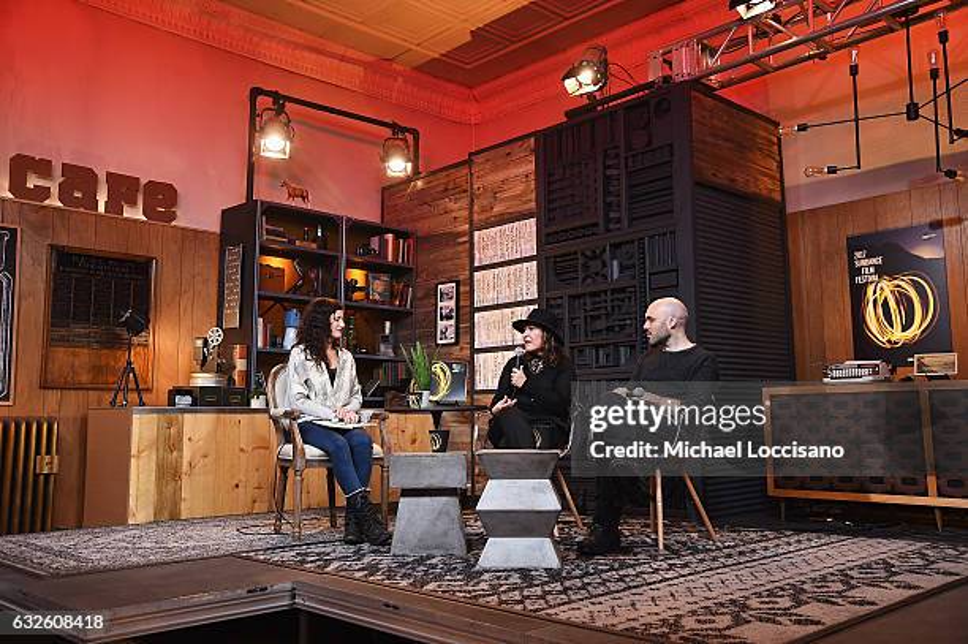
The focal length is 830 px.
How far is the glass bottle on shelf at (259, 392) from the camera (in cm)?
656.6
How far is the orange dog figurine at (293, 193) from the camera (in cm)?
755.1
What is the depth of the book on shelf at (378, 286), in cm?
800.0
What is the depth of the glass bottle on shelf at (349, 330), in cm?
770.9
